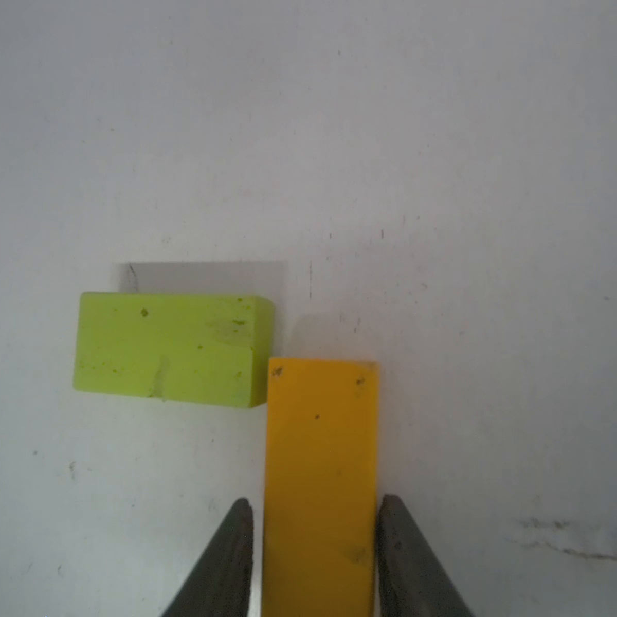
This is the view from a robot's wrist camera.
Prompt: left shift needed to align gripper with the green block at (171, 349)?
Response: Yes.

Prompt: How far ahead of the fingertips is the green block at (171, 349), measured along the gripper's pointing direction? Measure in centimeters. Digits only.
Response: 2.0

